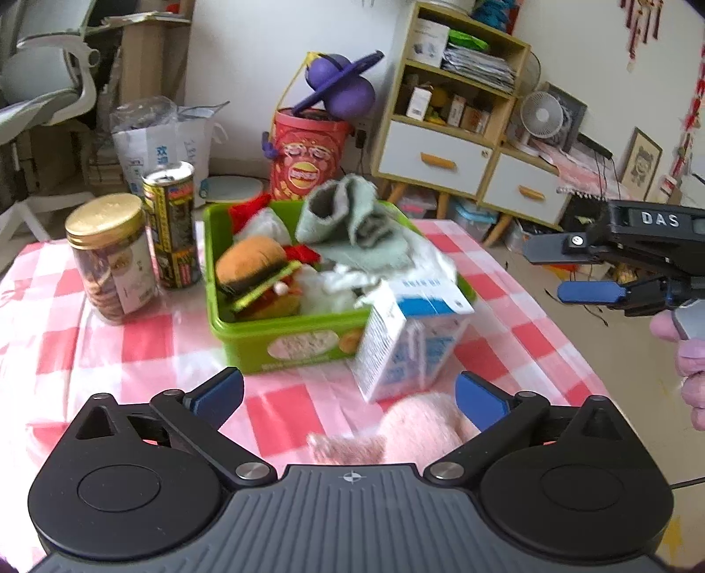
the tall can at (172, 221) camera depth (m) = 0.28
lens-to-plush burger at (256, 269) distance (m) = 0.26
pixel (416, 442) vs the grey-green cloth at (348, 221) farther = grey-green cloth at (348, 221)
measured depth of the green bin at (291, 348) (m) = 0.27
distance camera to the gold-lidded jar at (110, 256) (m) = 0.23
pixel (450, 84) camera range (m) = 0.97
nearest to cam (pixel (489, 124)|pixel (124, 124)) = pixel (124, 124)
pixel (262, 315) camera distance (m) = 0.27
